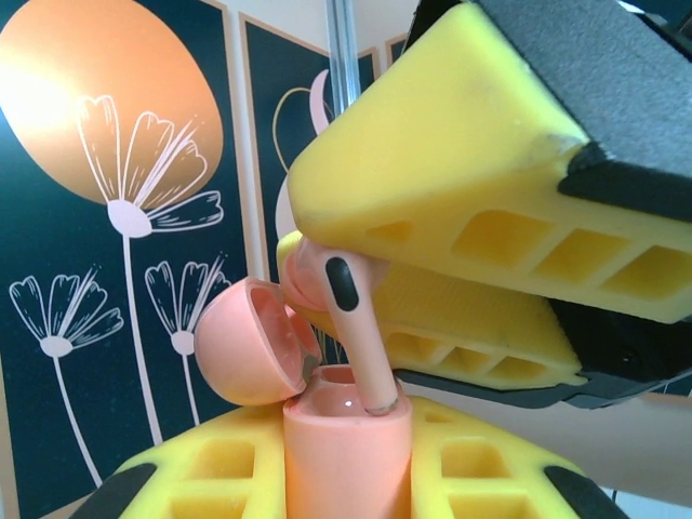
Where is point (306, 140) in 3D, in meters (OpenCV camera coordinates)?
(-0.067, -0.219, 0.768)

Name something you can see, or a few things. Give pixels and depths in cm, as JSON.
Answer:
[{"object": "salmon-pink earbud", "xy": [362, 358], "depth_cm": 6.3}]

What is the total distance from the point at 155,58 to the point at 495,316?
60.1cm

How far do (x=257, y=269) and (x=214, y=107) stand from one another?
245mm

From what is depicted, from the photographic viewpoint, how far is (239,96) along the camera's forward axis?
25.65 inches

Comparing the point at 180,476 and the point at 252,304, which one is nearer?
the point at 180,476

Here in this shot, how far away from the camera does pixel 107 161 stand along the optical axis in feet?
1.62

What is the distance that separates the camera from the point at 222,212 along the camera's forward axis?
614mm

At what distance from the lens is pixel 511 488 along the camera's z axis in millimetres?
61

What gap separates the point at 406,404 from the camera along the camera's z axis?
0.07 metres

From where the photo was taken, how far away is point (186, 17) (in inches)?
23.08

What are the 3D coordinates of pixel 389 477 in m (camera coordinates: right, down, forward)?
(0.007, 0.032, 0.064)

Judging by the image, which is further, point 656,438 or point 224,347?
point 656,438

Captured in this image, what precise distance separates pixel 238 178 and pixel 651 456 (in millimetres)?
710

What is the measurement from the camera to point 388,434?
65mm

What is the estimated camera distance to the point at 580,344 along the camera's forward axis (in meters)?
0.09

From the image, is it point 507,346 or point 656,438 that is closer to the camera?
point 507,346

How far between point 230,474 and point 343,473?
0.02 metres
